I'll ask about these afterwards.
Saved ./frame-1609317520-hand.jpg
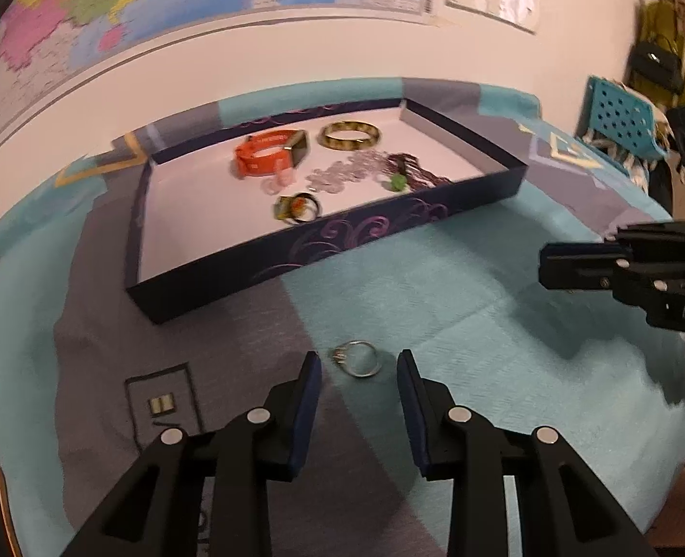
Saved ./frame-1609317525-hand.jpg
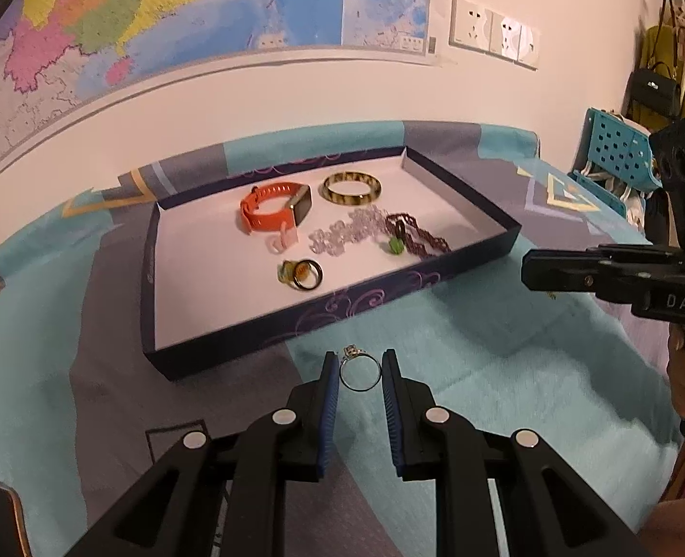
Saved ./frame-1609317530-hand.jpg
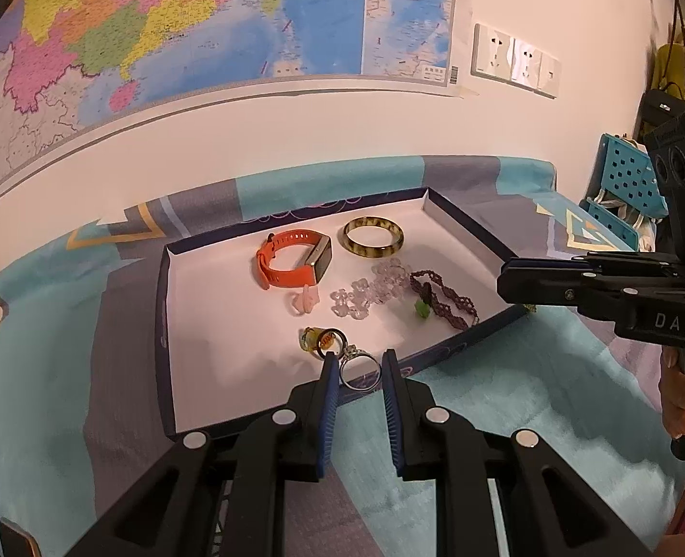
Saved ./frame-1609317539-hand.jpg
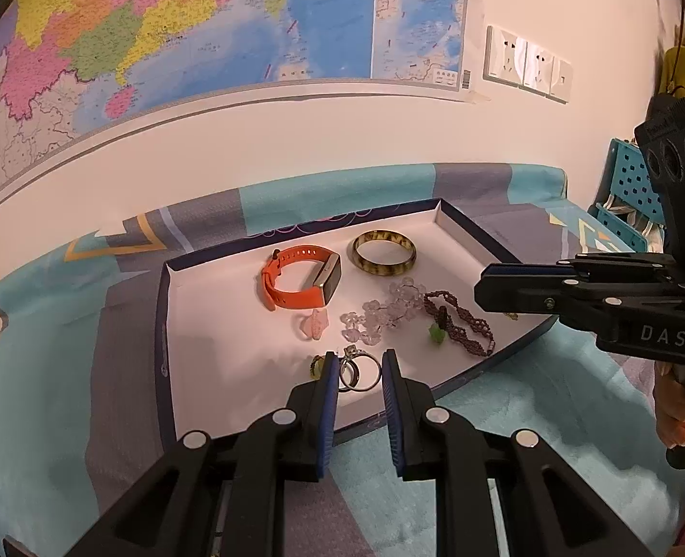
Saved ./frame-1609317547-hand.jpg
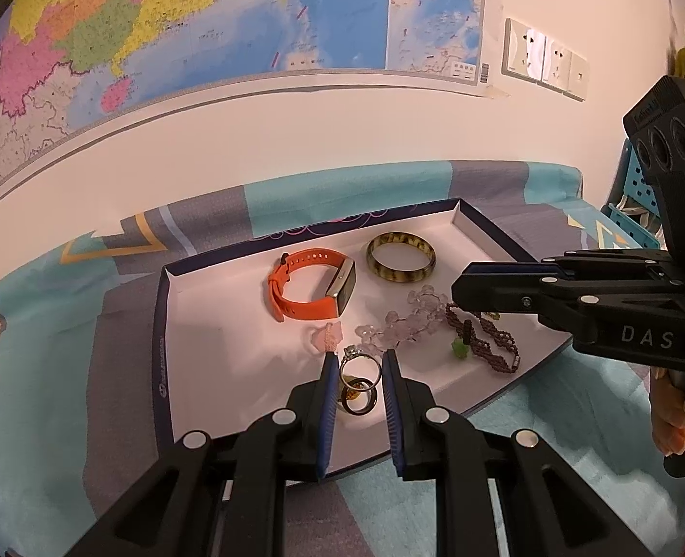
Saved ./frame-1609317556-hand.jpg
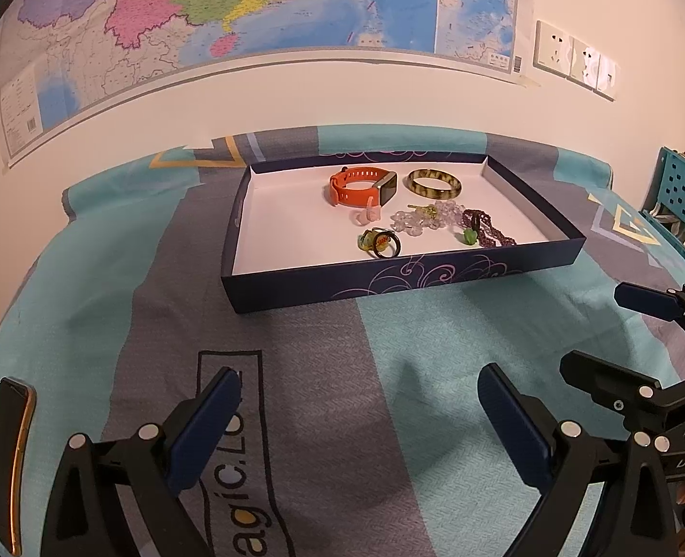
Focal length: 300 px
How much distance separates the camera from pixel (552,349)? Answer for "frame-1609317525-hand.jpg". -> 6.7 inches
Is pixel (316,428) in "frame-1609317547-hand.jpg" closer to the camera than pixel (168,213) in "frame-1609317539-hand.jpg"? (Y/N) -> Y
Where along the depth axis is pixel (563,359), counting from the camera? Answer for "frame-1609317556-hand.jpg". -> 4.2 inches
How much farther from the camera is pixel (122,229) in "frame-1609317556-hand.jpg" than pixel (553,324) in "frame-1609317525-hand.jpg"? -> 3.4 inches
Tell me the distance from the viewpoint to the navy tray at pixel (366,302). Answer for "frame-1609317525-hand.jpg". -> 7.4 inches
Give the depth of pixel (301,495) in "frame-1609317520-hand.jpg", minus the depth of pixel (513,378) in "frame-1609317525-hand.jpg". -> -2.6 inches
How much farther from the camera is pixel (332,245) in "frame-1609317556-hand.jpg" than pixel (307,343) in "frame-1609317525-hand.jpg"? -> 2.1 inches
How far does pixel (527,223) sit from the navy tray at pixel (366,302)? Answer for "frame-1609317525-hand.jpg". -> 9.0 inches
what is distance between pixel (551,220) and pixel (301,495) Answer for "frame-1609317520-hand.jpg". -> 10.3 inches
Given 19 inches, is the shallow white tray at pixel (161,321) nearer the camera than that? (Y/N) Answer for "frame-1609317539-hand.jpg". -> Y
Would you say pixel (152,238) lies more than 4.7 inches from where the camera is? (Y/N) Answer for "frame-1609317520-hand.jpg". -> Y
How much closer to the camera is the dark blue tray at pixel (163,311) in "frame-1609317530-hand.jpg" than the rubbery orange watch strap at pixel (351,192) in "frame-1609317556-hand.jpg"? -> 2.7 inches
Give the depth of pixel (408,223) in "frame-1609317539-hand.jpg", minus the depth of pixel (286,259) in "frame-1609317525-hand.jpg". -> 3.5 inches
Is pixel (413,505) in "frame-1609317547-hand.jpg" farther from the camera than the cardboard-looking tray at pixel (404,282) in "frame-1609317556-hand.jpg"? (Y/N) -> N
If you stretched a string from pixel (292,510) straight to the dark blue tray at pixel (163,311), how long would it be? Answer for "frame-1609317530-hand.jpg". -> 6.4 inches
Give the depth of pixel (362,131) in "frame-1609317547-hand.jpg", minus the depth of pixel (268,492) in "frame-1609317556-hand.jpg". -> 7.6 inches
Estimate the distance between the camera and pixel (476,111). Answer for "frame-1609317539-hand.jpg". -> 13.8 inches
